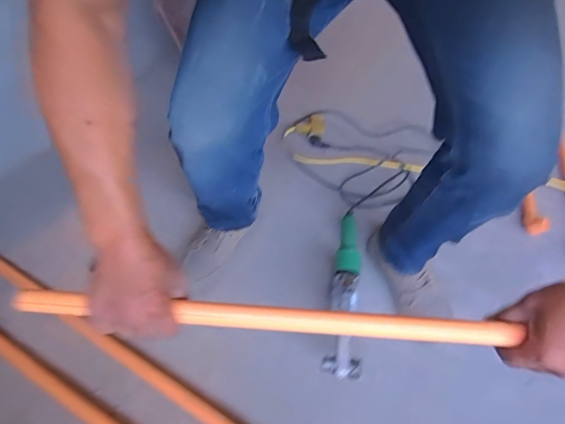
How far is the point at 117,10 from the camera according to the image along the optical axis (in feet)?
1.146

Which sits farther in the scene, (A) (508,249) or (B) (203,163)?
(A) (508,249)

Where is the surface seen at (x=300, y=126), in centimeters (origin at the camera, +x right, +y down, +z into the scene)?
(5.4, -25.7, 121.8)

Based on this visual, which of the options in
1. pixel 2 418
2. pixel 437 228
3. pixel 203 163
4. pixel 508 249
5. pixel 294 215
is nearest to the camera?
pixel 203 163

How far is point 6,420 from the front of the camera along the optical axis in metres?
0.745

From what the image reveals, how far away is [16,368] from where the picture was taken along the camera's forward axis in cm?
81.3

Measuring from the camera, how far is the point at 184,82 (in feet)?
1.622

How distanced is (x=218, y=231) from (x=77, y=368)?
416 mm

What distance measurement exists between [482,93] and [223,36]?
1.041 feet

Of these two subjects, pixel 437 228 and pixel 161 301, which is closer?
pixel 161 301

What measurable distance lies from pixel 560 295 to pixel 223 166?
1.371 feet

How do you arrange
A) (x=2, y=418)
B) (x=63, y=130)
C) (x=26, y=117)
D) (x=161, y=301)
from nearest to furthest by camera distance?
(x=63, y=130), (x=161, y=301), (x=2, y=418), (x=26, y=117)

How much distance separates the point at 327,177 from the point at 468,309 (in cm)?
48.5

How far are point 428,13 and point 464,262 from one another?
1.965 feet

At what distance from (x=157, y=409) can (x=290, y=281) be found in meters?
0.428

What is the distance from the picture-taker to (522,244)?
37.91 inches

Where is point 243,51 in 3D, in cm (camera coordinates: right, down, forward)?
(-4.9, -19.8, 49.6)

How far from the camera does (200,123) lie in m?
0.503

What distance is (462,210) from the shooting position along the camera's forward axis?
0.568m

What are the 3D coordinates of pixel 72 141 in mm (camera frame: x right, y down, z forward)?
(-199, -67, 377)

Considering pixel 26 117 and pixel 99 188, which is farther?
pixel 26 117

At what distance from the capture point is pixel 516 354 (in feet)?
1.432

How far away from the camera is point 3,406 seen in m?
0.760
